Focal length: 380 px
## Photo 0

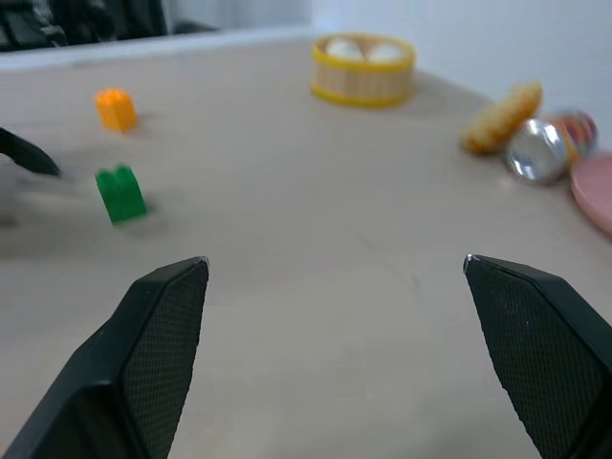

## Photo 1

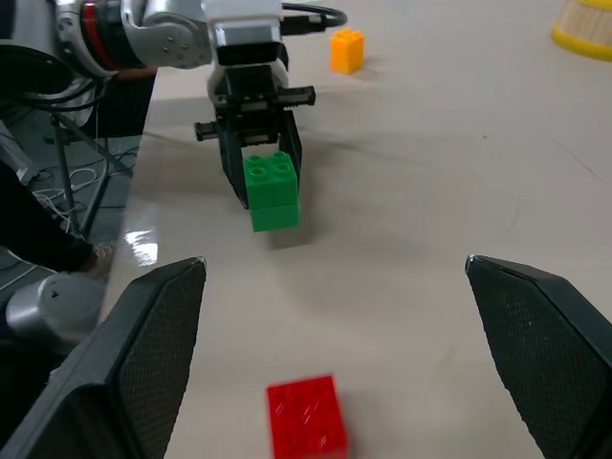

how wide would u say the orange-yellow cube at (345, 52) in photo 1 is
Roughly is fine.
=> 4cm
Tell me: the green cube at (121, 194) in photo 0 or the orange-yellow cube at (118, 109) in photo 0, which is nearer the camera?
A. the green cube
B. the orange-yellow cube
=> A
